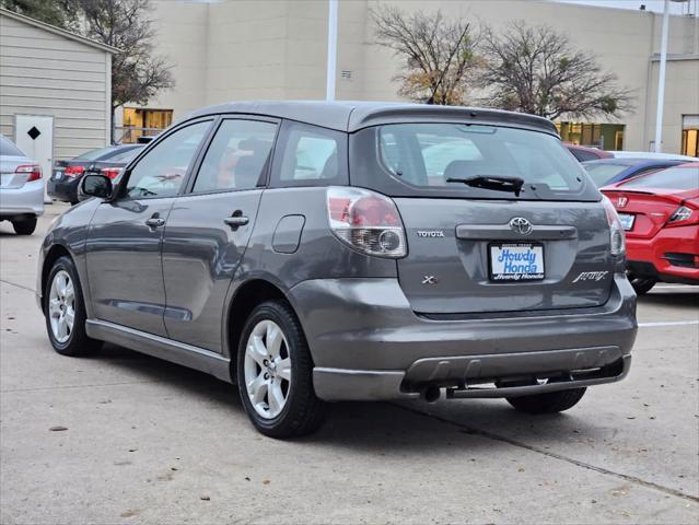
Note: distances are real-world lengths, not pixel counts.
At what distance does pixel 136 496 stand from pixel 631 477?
7.13 ft

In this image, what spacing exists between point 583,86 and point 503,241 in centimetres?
5096

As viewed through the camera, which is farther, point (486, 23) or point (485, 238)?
point (486, 23)

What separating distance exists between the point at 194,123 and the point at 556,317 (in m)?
2.45

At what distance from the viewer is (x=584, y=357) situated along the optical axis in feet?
18.5

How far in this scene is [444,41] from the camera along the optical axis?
57.6 meters

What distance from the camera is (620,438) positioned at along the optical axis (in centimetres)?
596

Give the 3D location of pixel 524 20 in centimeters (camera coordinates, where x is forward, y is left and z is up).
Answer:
(6419, -956, 1324)

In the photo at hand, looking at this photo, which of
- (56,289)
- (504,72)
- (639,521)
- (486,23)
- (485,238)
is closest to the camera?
(639,521)

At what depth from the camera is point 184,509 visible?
14.9ft

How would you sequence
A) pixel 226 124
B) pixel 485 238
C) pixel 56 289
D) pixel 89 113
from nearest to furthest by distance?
pixel 485 238 → pixel 226 124 → pixel 56 289 → pixel 89 113

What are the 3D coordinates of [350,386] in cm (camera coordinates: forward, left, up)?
(520, 0, -55)

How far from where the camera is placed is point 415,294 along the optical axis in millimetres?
5230

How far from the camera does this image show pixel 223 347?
6.01 meters

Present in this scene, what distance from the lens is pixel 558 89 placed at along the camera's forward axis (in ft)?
174

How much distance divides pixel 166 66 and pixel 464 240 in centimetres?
6377

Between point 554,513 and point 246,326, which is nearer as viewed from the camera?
point 554,513

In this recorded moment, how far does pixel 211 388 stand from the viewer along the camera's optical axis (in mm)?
6855

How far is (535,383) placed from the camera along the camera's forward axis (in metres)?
5.59

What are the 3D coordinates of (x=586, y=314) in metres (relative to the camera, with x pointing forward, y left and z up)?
(5.70, -1.15, -0.25)

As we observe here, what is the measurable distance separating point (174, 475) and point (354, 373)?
0.89 metres

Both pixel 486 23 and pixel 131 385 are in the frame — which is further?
pixel 486 23

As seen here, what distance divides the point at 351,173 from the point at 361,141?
0.58ft
